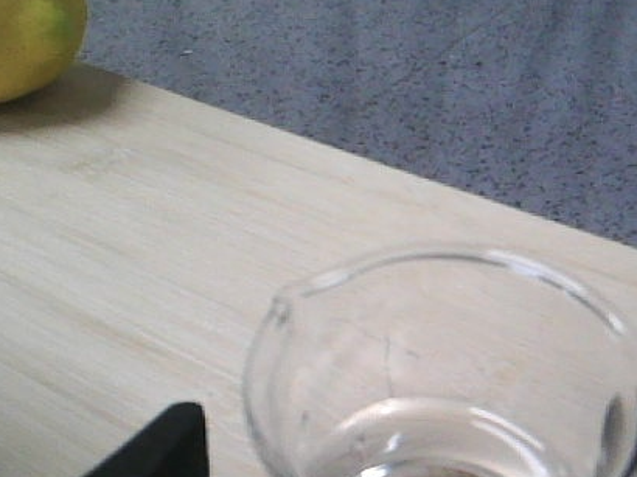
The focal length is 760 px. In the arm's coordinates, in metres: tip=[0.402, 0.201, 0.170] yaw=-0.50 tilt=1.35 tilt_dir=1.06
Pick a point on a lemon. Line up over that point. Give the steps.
Lemon: pixel (3, 13)
Spot straight below the gripper: (426, 451)
Offset right in the picture ≈ -0.121 m
Offset up in the picture ≈ 0.147 m
Picture right, in the arm's axes = (cos(yaw), sin(yaw)) = (cos(-0.50), sin(-0.50)) = (0.878, -0.479)
Picture up, in the arm's axes = (-sin(yaw), cos(yaw)) = (0.479, 0.878)
Move = offset right × picture right + offset up × picture up = -0.121 × (0.878, -0.479) + 0.147 × (0.479, 0.878) = (-0.036, 0.187) m
Goal = tip + move = (0.402, 0.201) + (-0.036, 0.187) = (0.366, 0.388) m
Length of the move = √((-0.036)² + 0.187²) = 0.190 m
Lined up before the move (within 0.02 m)? 0.190 ≥ 0.02, so no
